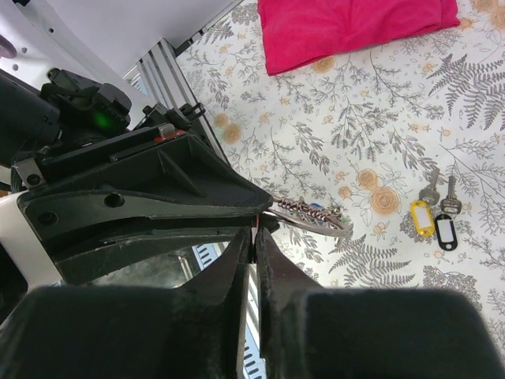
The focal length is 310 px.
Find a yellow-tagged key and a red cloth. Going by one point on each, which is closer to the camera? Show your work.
Yellow-tagged key: pixel (420, 209), depth ~ 41.9 cm
Red cloth: pixel (304, 31), depth ~ 52.3 cm
Comparison: 41.9 < 52.3
Closer: yellow-tagged key
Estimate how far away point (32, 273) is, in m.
0.169
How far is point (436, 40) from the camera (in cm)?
46.3
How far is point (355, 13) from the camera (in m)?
0.501
